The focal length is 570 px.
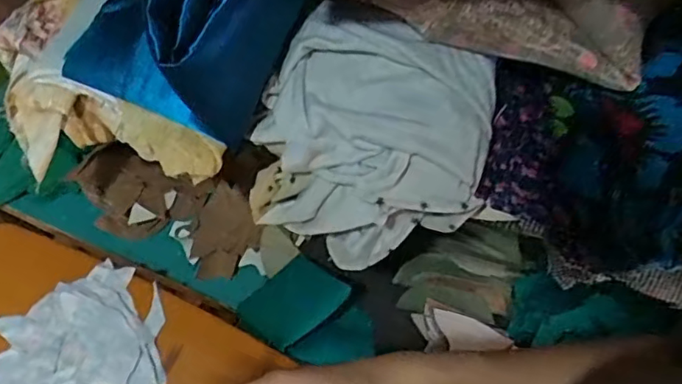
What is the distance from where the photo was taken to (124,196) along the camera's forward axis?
28.43 inches

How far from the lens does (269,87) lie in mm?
496

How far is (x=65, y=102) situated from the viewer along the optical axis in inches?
20.45

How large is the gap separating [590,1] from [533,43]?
4.3 cm

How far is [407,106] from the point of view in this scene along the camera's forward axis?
0.455 meters

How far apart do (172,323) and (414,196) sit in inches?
11.43

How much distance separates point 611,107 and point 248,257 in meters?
0.425

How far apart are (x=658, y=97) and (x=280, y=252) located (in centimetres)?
40.4

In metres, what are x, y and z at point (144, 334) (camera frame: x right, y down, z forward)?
(-0.200, 0.146, 0.558)

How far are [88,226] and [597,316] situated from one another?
0.620 meters

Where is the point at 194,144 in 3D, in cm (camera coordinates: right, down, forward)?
(-12.9, -4.2, 49.3)

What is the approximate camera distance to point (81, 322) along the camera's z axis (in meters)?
0.553

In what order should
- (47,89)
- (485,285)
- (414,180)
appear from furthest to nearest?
(485,285)
(47,89)
(414,180)

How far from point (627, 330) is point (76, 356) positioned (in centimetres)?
59.2

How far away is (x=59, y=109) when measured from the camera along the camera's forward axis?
0.523 meters

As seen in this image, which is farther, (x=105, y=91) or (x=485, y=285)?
(x=485, y=285)

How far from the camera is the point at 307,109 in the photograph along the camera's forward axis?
46.8cm

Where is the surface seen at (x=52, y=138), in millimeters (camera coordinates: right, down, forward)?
(-286, -54, 532)

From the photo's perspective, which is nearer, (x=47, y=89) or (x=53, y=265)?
(x=47, y=89)

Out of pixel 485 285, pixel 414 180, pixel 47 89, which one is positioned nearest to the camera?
pixel 414 180

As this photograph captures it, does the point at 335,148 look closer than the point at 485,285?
Yes

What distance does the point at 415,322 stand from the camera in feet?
2.321

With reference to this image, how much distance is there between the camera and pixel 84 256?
75.2cm
